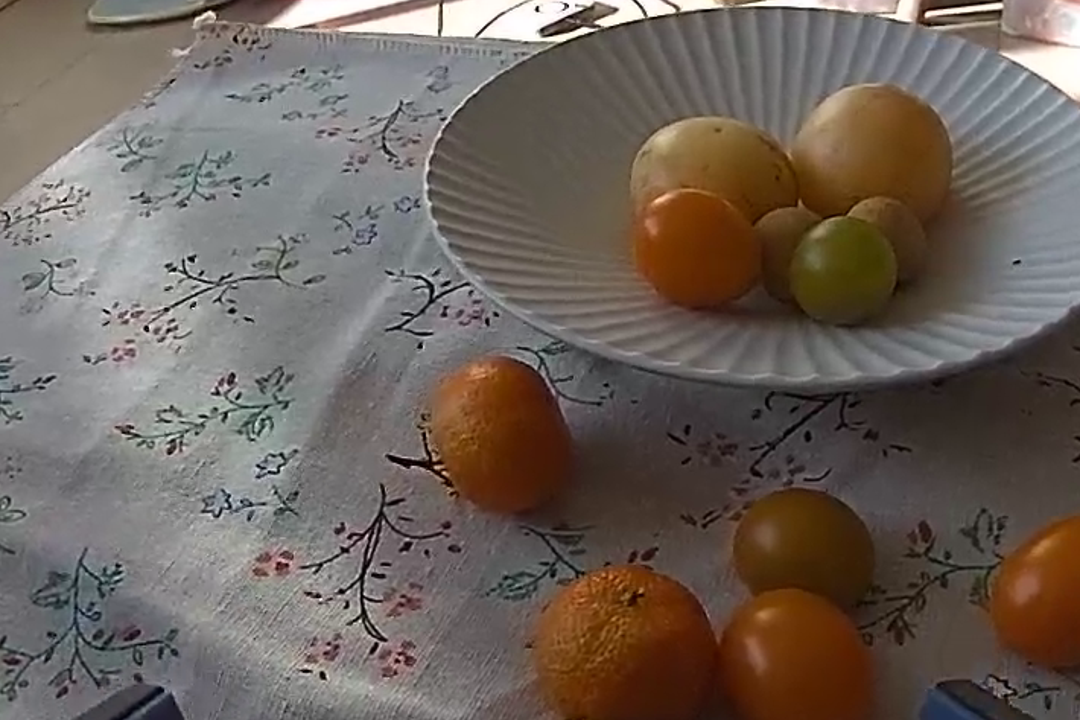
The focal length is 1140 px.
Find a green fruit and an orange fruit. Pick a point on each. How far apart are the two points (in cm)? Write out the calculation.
Green fruit: at (843, 271), depth ≈ 28.4 cm
Orange fruit: at (622, 643), depth ≈ 21.7 cm
Offset across the image ≈ 10.2 cm
Depth offset = 28.4 − 21.7 = 6.7 cm
Straight-line distance = √(offset across the image² + depth offset²) = √(10.2² + 6.7²) = 12.2 cm
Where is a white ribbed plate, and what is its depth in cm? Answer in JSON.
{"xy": [530, 162], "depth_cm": 35.3}
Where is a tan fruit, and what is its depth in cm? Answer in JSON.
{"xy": [867, 140], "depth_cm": 31.6}
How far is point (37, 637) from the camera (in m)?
0.264
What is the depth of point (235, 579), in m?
0.269
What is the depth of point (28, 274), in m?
0.385
